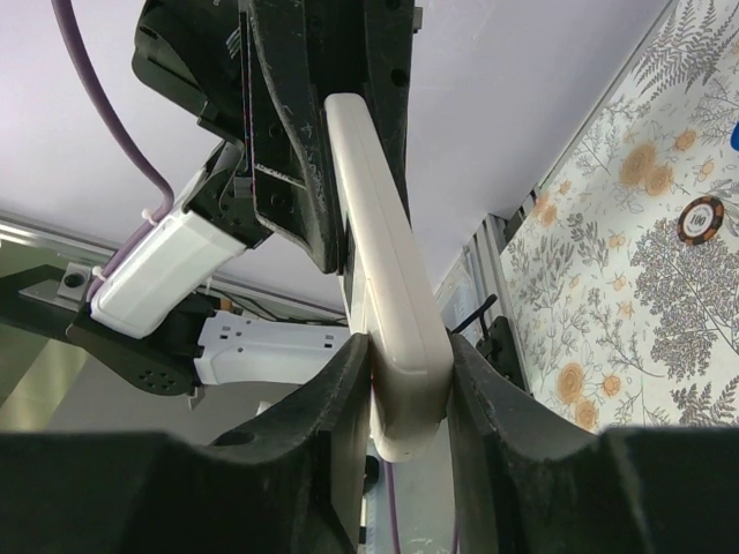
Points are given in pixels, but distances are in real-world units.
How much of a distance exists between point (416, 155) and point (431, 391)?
63.1cm

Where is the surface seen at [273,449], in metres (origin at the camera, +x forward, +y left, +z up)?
(0.069, 0.013, -0.023)

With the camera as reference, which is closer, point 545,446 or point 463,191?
point 545,446

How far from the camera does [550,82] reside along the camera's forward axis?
630 millimetres

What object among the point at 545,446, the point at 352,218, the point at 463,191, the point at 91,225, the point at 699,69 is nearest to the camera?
the point at 545,446

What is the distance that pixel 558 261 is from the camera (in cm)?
54.3

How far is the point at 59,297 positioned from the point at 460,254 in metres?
0.65

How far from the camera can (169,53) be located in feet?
0.92

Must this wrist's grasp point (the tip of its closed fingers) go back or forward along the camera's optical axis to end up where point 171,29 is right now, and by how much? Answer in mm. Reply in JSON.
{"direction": "forward", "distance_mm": 119}

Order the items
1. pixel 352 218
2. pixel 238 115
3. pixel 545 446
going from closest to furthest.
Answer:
pixel 545 446 < pixel 352 218 < pixel 238 115

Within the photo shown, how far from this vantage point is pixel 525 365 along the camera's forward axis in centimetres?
54.4

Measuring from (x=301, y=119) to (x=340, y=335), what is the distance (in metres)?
0.36

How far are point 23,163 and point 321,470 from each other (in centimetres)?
85.9

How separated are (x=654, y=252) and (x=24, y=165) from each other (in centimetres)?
82.3

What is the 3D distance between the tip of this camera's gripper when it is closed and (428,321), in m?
0.03

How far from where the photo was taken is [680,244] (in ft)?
1.25

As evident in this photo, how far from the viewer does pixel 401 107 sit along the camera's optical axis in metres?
0.20

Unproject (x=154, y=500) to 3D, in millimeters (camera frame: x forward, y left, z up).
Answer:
(33, 14, -14)

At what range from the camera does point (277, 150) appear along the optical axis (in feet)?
0.71

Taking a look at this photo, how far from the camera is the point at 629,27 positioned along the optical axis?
1.877 ft

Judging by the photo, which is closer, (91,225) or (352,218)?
(352,218)

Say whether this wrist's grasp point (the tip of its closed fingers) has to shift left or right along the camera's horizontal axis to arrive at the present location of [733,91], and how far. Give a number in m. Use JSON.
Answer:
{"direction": "right", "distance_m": 0.278}

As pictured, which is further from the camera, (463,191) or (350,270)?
(463,191)

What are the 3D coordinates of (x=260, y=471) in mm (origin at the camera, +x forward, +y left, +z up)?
(44, 9, -17)

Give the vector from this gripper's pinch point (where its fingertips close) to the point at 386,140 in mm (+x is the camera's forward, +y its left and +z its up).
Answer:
(49, 6, 74)

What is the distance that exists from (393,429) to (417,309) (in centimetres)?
3.2

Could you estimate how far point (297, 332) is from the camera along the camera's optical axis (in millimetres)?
519
